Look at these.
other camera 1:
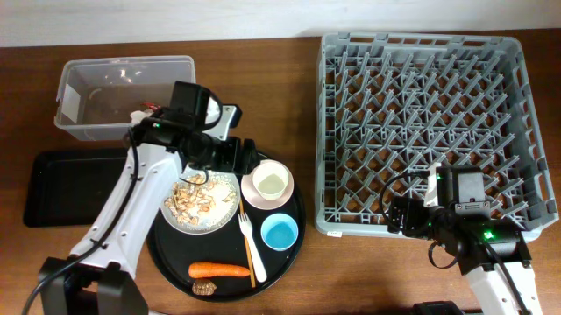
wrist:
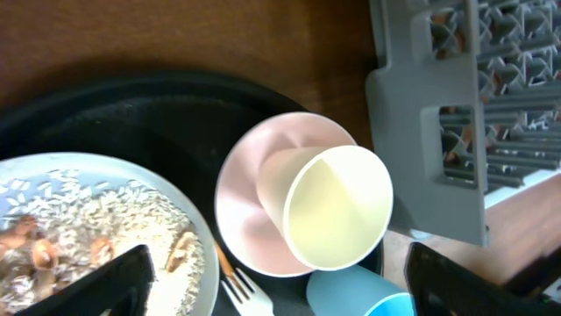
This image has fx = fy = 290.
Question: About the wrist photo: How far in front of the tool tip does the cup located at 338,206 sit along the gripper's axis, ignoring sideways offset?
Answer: Roughly 3.9 inches

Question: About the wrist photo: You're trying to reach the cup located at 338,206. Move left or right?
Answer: Right

